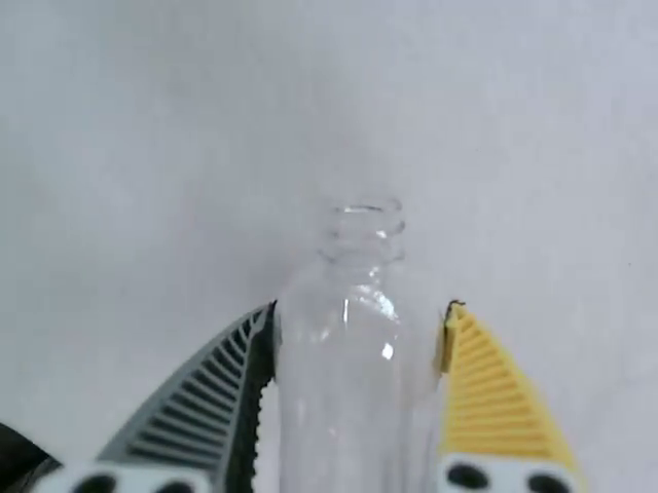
### Distance of the surface at column 559, row 337 relative to the surface at column 8, row 378, in meters?
0.255

### Distance of the surface at column 624, row 465 relative to the surface at column 450, row 135, in meters?
0.147

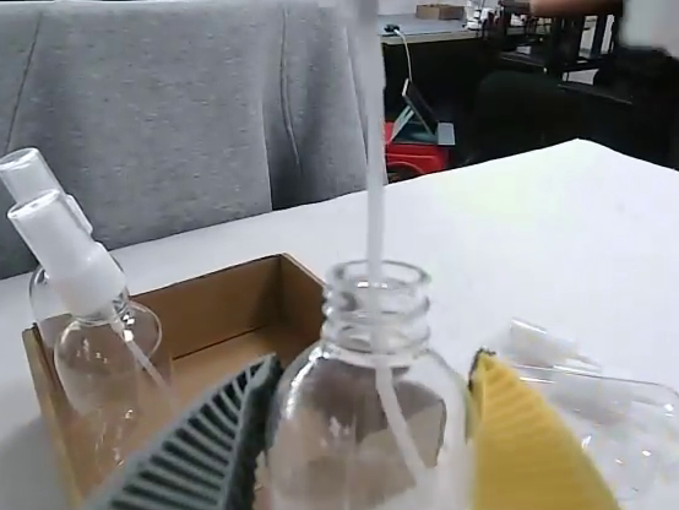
### Distance of the open bottle at column 363, row 412 relative to the surface at column 86, row 348, in meters?
0.150

### Distance of the surface at column 82, row 405 relative to the surface at column 391, row 388, in meters?
0.165

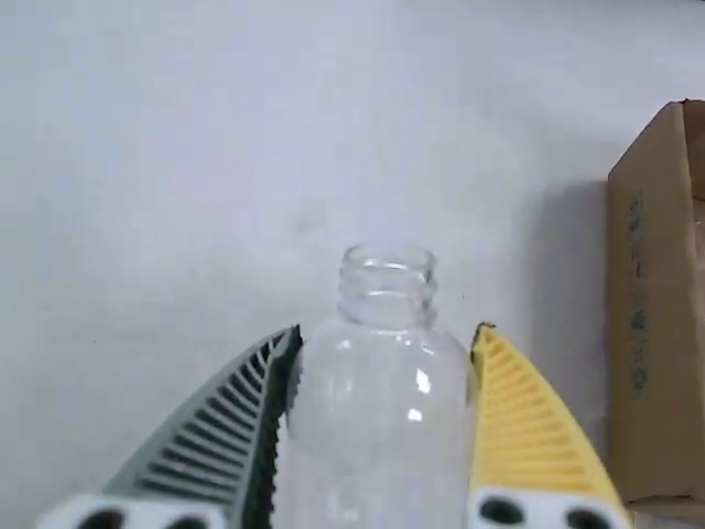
### Distance of the surface at column 84, row 61 relative to the uncapped bottle at column 386, row 419, in meters?
0.286

### Distance of the surface at column 231, row 419 relative to the surface at column 599, row 337, in meters?
0.175

